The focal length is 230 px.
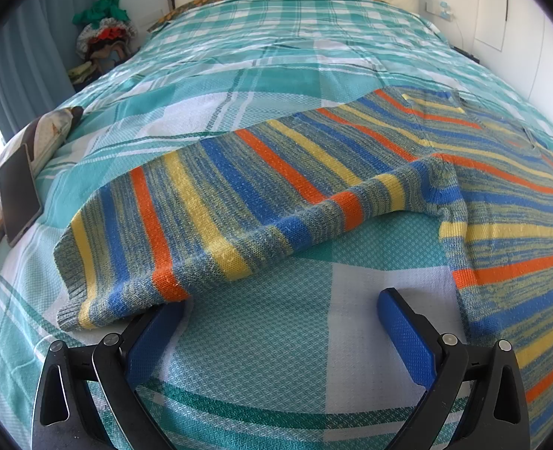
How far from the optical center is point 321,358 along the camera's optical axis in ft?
0.239

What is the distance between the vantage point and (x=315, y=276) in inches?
3.61

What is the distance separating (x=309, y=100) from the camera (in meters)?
0.190

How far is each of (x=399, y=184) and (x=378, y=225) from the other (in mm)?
23

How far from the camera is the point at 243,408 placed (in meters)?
0.063

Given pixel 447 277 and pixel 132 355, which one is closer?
pixel 132 355

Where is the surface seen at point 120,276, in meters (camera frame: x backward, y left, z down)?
(-0.094, 0.078, 0.026)

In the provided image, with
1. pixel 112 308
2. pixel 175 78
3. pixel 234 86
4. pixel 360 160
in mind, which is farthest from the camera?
pixel 175 78

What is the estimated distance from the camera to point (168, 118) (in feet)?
0.627

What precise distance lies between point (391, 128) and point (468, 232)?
0.105 metres

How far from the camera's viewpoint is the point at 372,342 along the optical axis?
2.92 inches

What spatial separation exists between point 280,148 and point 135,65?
860 mm

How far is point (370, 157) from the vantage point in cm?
13.2

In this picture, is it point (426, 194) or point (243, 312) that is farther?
point (426, 194)

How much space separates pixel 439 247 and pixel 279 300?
0.084 metres

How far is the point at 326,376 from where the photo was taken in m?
0.068

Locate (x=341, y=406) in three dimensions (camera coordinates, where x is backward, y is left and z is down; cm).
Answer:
(-6.1, -2.3, 6.5)

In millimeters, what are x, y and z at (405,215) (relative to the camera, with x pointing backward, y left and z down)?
(-106, -67, -5)

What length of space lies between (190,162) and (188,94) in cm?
14.1

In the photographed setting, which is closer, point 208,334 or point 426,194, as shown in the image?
point 208,334

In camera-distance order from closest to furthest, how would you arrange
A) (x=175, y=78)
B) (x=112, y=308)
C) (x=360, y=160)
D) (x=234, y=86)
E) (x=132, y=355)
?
1. (x=132, y=355)
2. (x=112, y=308)
3. (x=360, y=160)
4. (x=234, y=86)
5. (x=175, y=78)

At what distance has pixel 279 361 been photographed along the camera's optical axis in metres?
0.073

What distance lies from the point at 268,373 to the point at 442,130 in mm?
223
